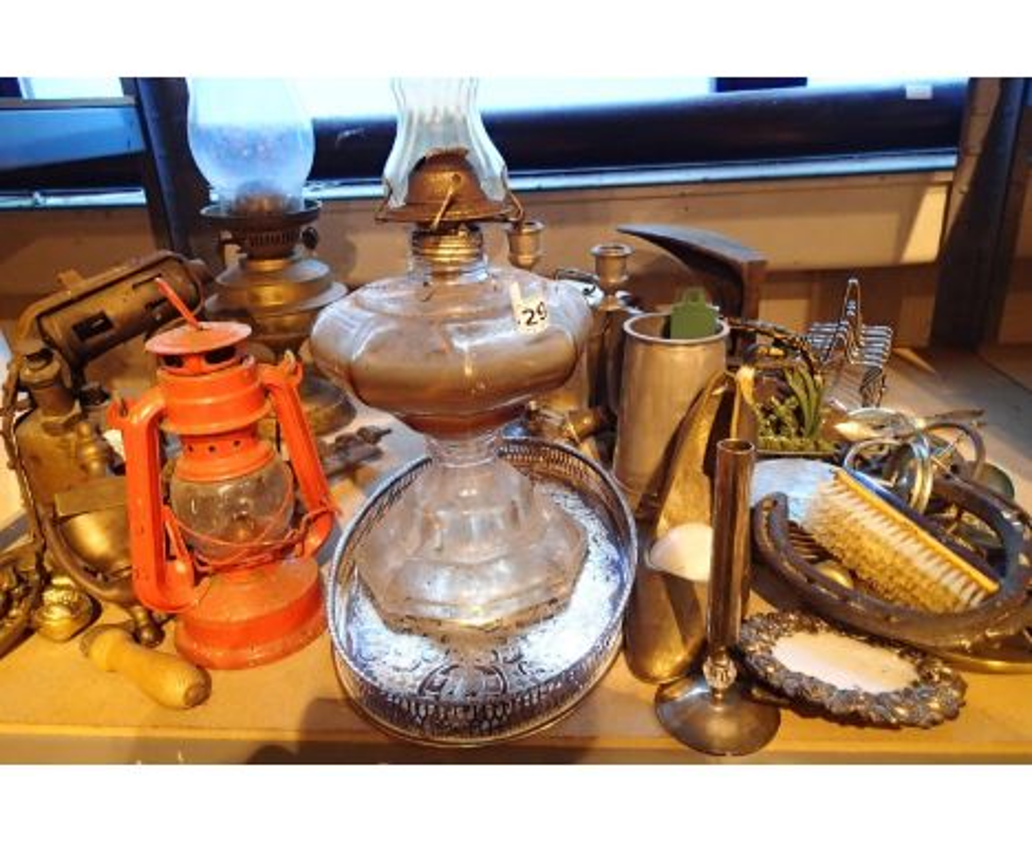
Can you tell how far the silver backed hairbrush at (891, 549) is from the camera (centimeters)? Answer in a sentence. The silver backed hairbrush at (891, 549) sits about 67.3 cm away.
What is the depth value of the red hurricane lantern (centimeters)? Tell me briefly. Close to 67.3 cm.
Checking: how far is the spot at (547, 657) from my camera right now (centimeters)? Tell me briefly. Somewhere near 64.7 cm.
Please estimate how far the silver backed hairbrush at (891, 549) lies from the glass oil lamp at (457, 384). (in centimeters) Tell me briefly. Just about 29.4 cm.
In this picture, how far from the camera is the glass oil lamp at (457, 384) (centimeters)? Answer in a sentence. It's about 63.1 cm away.
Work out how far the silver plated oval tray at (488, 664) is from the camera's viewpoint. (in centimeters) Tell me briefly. About 64.4 cm.
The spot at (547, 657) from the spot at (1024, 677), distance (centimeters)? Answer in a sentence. The distance is about 28.5 cm.
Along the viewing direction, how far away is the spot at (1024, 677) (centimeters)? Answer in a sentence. The spot at (1024, 677) sits about 63.7 cm away.
